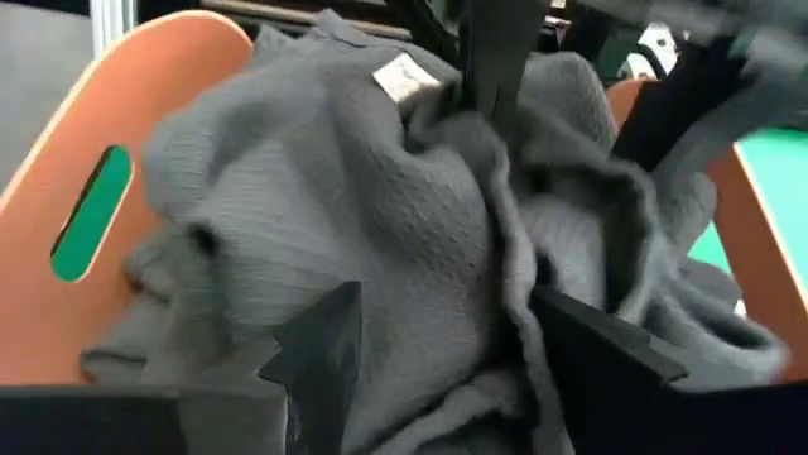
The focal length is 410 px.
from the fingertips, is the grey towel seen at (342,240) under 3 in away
Yes
